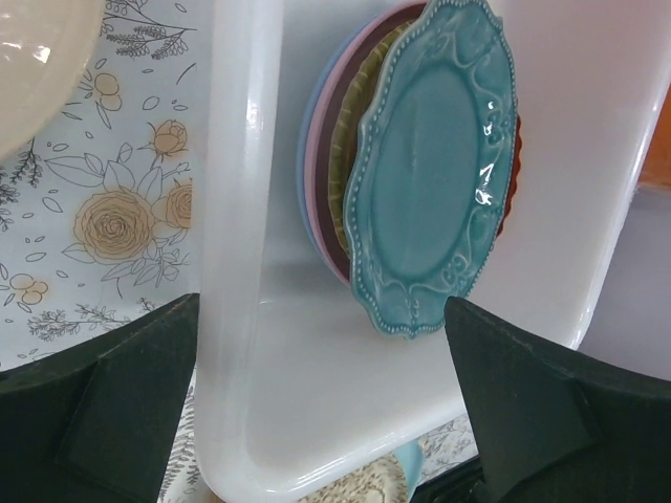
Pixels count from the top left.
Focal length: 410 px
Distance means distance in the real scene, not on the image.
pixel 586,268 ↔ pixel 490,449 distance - 25.1 centimetres
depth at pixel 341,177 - 21.3 centimetres
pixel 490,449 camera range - 11.0 centimetres
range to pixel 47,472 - 6.9 centimetres
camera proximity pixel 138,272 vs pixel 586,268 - pixel 138,272
